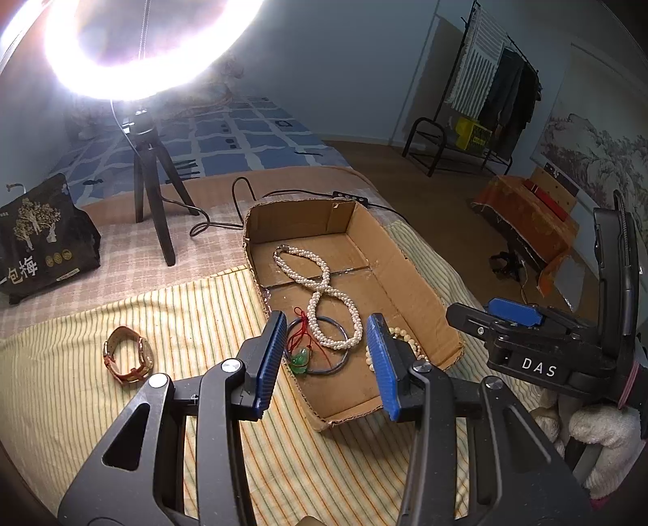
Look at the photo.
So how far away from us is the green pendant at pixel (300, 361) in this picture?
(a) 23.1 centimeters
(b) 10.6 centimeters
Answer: (a)
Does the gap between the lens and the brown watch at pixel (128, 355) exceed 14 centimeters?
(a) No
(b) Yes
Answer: (b)
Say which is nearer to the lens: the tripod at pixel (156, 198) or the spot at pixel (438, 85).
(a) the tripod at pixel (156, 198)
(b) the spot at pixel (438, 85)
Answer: (a)
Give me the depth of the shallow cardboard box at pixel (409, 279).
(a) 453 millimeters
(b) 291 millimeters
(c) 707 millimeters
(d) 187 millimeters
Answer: (b)
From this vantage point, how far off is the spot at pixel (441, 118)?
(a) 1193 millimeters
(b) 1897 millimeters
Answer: (b)
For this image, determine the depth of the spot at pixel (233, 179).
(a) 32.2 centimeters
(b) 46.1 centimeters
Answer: (b)
